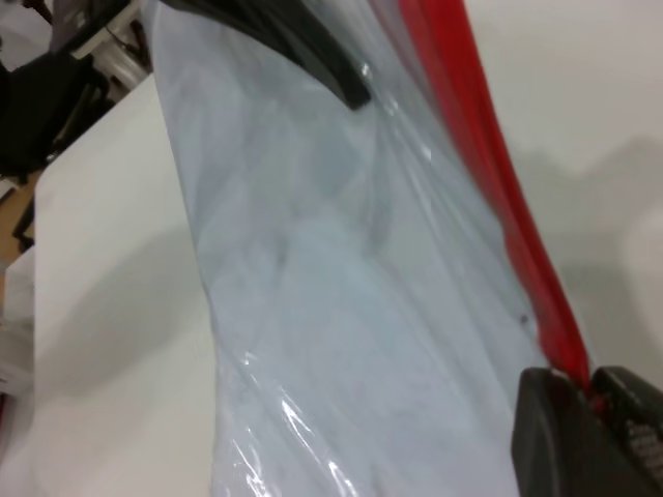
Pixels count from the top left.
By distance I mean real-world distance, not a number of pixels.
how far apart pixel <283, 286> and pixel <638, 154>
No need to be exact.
My estimate is 20 cm.
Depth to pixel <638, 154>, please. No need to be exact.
Estimated at 28 cm.
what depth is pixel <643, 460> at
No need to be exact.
I'd say 10 cm.
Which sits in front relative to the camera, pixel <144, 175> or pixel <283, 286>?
Pixel <283, 286>, I think.
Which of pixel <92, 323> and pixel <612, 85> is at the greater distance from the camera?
Pixel <92, 323>, by depth.
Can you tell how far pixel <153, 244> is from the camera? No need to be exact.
The camera is 47 cm from pixel <153, 244>.
